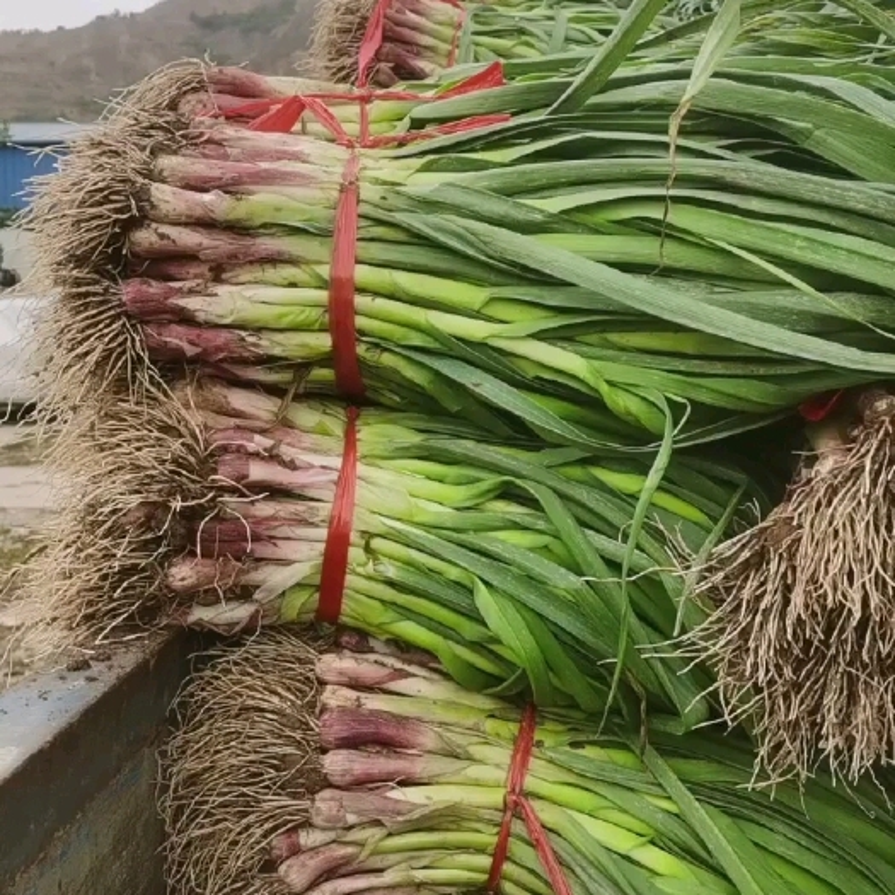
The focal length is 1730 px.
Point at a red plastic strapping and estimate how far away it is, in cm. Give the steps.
Pixel: (345, 283)
Endpoints: (345, 394), (353, 150)
Span in pixels = √((353 - 345)² + (394 - 150)²) = 244 px
Real span ≈ 20.0 cm
Distance = focal length × real span / span in pixels = 1730 × 20.0 / 244 = 141.8 cm
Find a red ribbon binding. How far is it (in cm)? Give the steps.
Pixel: (340, 527)
Endpoints: (328, 621), (355, 408)
Span in pixels = √((355 - 328)² + (621 - 408)²) = 215 px
Real span ≈ 17.9 cm
Distance = focal length × real span / span in pixels = 1730 × 17.9 / 215 = 144.0 cm
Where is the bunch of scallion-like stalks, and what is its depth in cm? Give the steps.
Pixel: (457, 548)
Endpoints: (202, 507), (703, 614)
Span in pixels = √((703 - 202)² + (614 - 507)²) = 512 px
Real span ≈ 42.2 cm
Distance = focal length × real span / span in pixels = 1730 × 42.2 / 512 = 142.6 cm
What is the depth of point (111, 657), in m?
1.452
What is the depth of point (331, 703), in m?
1.455
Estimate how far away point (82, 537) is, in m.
1.437
